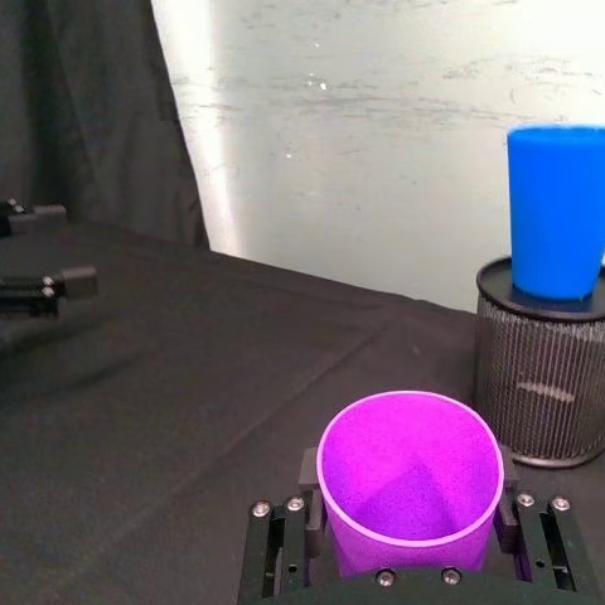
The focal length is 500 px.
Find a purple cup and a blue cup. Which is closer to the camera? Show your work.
Purple cup: pixel (411, 472), depth ≈ 16.7 cm
Blue cup: pixel (567, 170), depth ≈ 22.6 cm
Compare the depths: 16.7 < 22.6
Closer to the camera: purple cup
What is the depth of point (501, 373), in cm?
27.5
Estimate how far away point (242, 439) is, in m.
0.311
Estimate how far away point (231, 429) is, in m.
0.320
